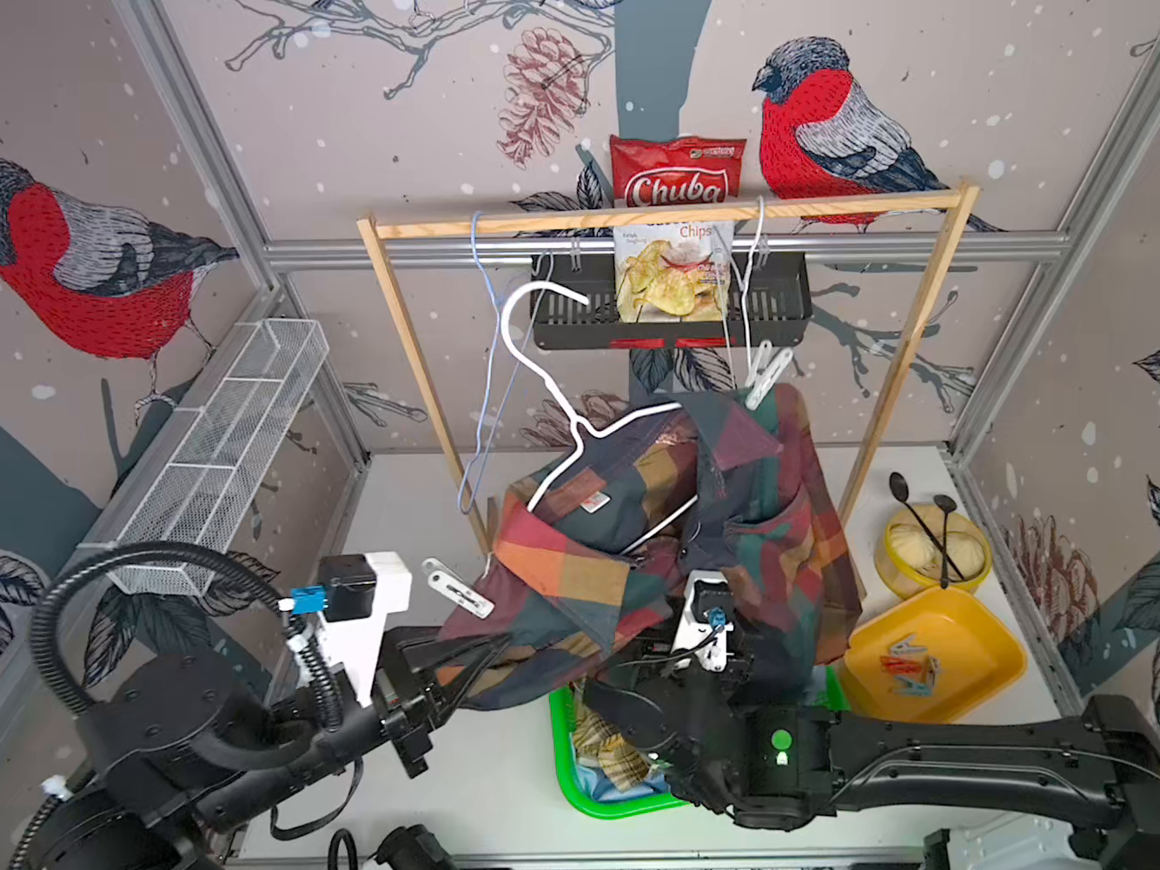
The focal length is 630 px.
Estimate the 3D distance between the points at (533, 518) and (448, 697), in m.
0.14
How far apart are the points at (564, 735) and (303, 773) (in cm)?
43.8
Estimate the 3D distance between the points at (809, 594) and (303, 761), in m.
0.50
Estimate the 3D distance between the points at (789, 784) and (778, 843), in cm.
39.2
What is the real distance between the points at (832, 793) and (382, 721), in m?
0.31
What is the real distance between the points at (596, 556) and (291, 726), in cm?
21.8
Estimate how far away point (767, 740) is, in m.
0.49
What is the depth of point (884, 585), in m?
1.04
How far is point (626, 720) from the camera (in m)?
0.49
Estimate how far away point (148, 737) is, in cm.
31.1
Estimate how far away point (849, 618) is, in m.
0.83
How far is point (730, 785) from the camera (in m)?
0.49
